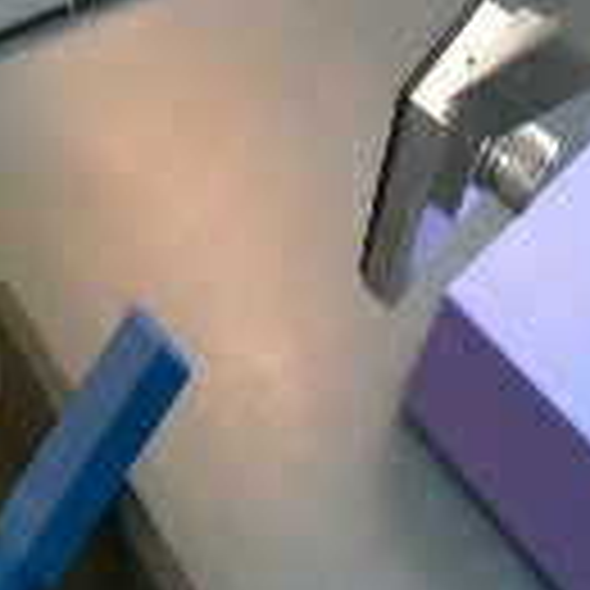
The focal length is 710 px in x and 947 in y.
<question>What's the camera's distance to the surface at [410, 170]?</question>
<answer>11.2 cm</answer>
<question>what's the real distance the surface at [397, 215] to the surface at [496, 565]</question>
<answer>17.6 cm</answer>
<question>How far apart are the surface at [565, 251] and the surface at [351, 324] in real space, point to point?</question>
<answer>8.3 cm</answer>
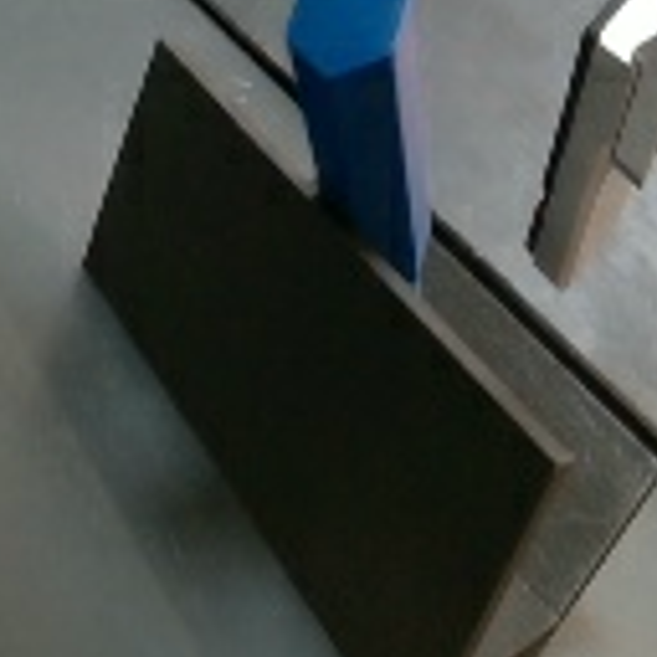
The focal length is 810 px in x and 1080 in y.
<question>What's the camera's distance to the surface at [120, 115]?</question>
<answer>29.6 cm</answer>
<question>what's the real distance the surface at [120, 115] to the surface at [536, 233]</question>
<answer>21.1 cm</answer>
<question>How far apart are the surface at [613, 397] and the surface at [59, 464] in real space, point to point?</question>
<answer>27.2 cm</answer>
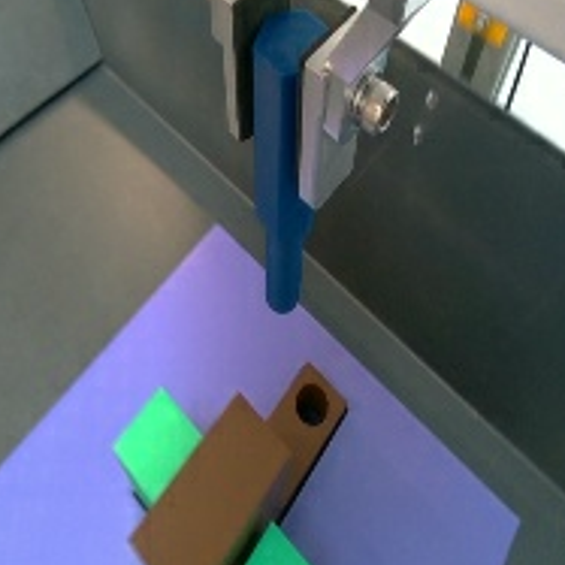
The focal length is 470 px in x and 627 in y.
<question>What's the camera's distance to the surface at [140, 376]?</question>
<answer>28.5 cm</answer>
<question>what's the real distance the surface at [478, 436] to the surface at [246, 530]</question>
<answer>21.8 cm</answer>
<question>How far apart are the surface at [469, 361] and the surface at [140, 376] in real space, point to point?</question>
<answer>22.4 cm</answer>
